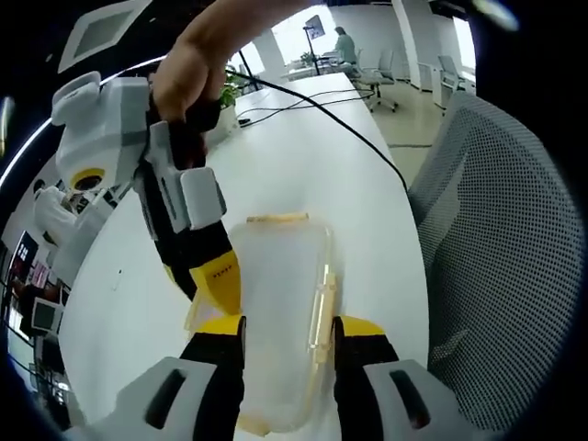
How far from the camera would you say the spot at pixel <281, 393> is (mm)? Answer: About 134 mm
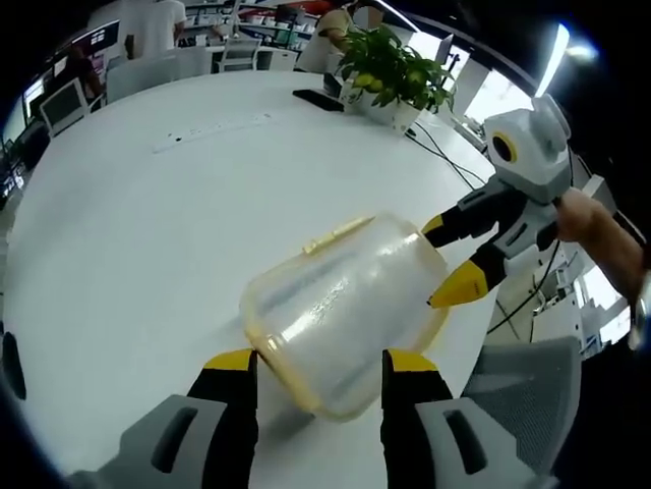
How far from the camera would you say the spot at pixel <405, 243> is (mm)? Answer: About 172 mm
